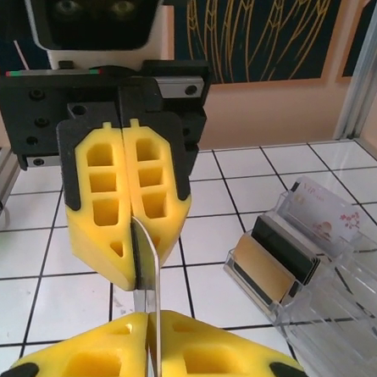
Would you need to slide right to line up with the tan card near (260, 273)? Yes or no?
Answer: yes
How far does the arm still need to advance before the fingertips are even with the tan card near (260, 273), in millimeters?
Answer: approx. 254 mm
